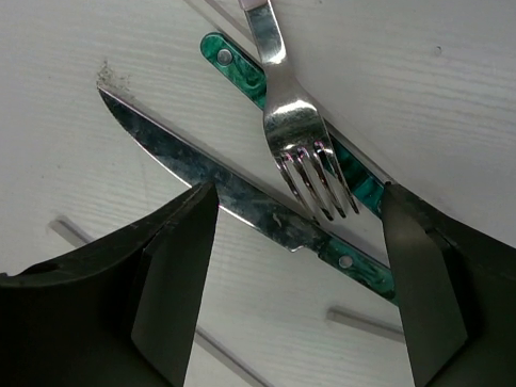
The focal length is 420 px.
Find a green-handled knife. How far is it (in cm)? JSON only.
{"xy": [242, 199], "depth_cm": 18.9}
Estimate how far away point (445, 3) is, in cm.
17.1
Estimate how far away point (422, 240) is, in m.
0.10
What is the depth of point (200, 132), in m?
0.19
